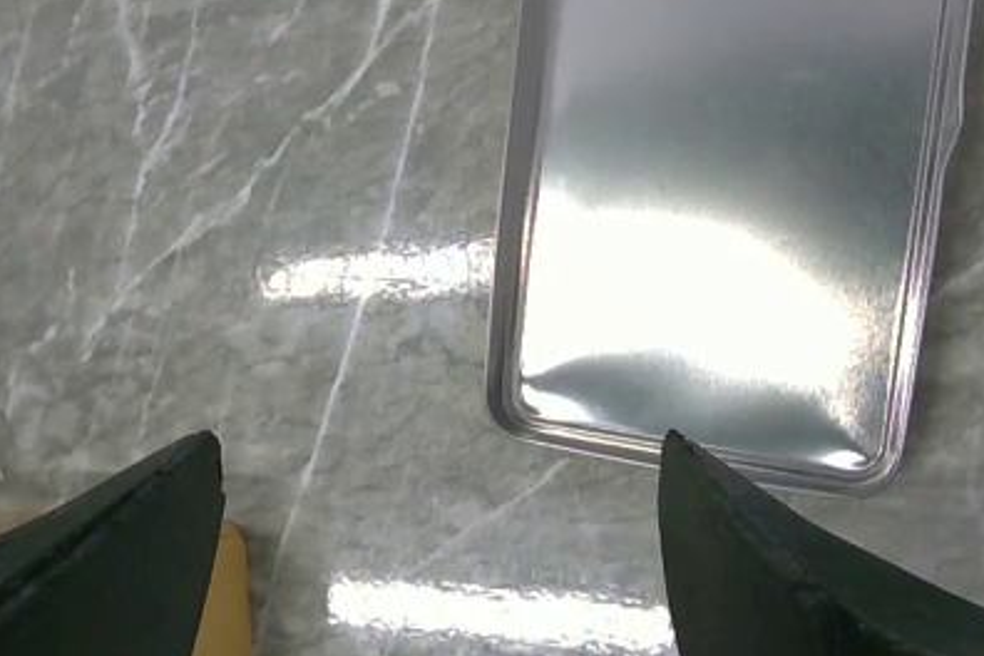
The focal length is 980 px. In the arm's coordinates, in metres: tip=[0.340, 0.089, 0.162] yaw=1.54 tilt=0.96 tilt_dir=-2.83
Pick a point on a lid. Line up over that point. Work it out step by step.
Lid: at (749, 123)
Spot straight below the gripper: (679, 406)
Gap right in the picture ≈ 0.021 m
Gap up in the picture ≈ 0.080 m
Picture right, in the arm's axes = (cos(yaw), sin(yaw)) = (cos(1.54), sin(1.54)) = (0.031, 1.000)
Picture up, in the arm's axes = (-sin(yaw), cos(yaw)) = (-1.000, 0.031)
Move = gap right · picture right + gap up · picture up = 0.021 · (0.031, 1.000) + 0.080 · (-1.000, 0.031) = (-0.079, 0.023) m
Goal = tip + move = (0.340, 0.089) + (-0.079, 0.023) = (0.261, 0.112) m
Length of the move = √((-0.079)² + 0.023²) = 0.082 m
Lined up already (within 0.02 m)? 0.082 ≥ 0.02, so no
